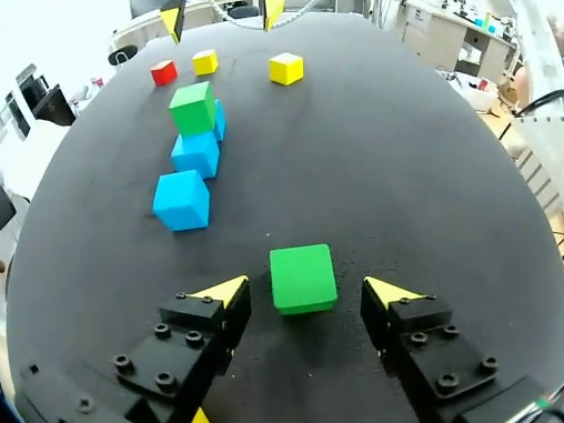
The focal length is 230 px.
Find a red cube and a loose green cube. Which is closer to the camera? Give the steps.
Red cube: at (163, 71), depth ≈ 28.1 cm
Loose green cube: at (304, 277), depth ≈ 10.8 cm
Comparison: 10.8 < 28.1
Closer to the camera: loose green cube
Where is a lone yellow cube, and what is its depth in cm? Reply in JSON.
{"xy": [285, 69], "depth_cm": 25.0}
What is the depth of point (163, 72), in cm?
28.2
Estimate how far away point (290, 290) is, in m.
0.105
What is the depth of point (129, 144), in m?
0.215
